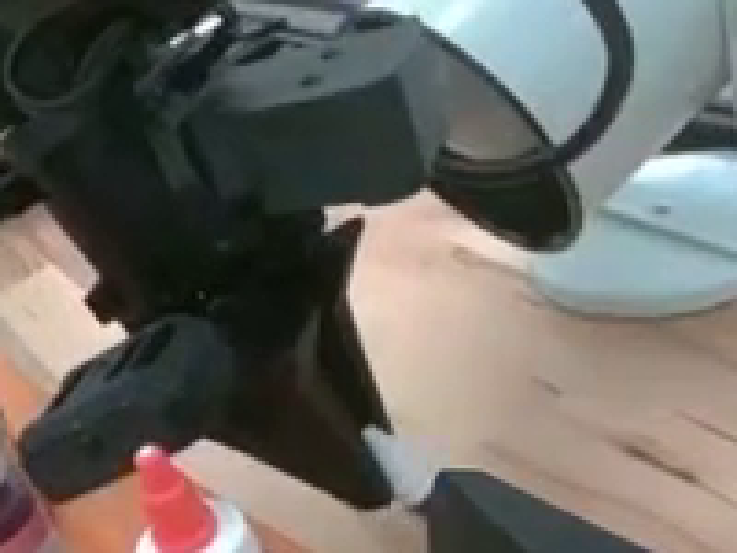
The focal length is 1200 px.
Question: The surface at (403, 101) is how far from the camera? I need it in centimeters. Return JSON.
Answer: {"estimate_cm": 30}

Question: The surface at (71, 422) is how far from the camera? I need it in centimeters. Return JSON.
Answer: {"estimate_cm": 28}

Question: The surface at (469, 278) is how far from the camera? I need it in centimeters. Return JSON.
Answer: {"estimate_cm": 53}

